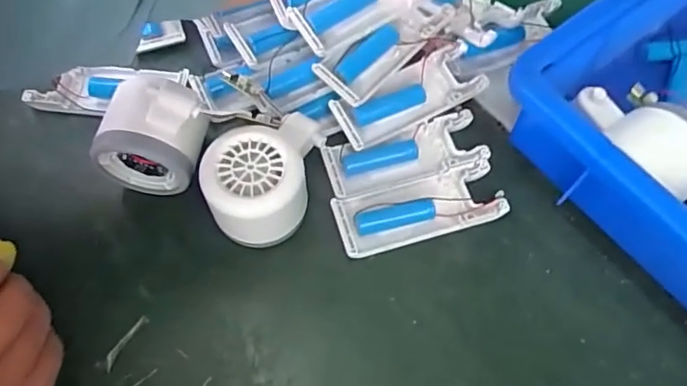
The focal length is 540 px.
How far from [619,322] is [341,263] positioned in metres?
0.168

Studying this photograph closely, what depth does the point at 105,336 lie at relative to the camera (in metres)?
0.313

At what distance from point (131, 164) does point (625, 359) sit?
31.1 cm

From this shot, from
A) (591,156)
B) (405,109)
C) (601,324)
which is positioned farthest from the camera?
(405,109)

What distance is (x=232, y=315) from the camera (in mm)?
320

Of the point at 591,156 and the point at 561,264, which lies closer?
the point at 591,156

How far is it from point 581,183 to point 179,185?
242 mm

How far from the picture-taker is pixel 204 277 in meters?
0.329

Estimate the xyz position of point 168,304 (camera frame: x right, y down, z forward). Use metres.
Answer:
(-0.103, 0.066, 0.322)

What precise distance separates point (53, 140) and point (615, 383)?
1.263 ft

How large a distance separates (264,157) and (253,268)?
72mm

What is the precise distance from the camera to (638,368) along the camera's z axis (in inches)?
12.15

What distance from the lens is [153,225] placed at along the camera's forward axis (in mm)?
344

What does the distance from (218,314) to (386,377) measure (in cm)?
10.4

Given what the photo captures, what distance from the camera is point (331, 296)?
1.075 ft

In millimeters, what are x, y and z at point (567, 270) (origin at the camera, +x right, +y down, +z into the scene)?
(137, 48, 334)

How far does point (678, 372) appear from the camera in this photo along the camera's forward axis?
1.010 ft

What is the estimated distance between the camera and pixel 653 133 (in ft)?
1.036

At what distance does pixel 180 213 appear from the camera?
34.5 centimetres

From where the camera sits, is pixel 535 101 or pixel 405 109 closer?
pixel 535 101

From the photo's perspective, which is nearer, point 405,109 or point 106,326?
point 106,326

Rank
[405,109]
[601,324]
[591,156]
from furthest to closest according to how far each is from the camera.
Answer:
1. [405,109]
2. [601,324]
3. [591,156]

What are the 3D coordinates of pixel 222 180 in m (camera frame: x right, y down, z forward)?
(-0.067, -0.007, 0.302)
